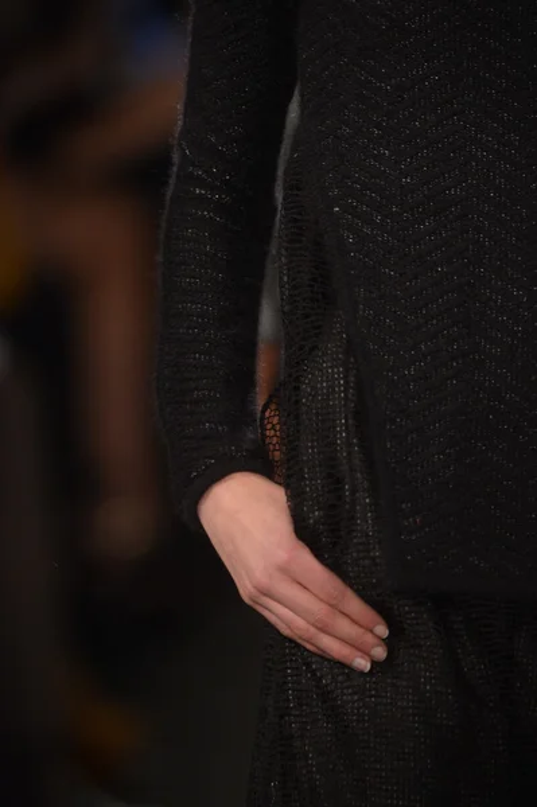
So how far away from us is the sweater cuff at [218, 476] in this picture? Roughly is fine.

The z-distance from the camera to the sweater cuff at [218, 476] is 102 centimetres.

